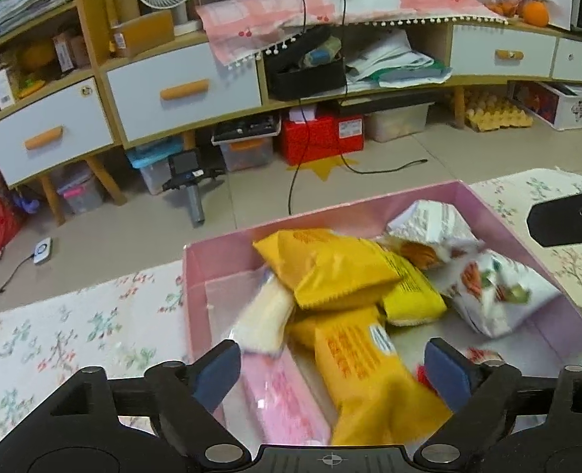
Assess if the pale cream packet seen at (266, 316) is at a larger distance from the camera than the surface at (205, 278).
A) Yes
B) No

B) No

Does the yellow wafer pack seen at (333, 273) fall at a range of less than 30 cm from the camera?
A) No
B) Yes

B) Yes

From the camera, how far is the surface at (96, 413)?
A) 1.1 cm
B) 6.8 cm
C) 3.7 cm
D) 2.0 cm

B) 6.8 cm

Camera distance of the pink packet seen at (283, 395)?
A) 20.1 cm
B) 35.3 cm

A) 20.1 cm

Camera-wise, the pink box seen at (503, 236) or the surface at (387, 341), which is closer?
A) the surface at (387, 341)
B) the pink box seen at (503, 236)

A) the surface at (387, 341)

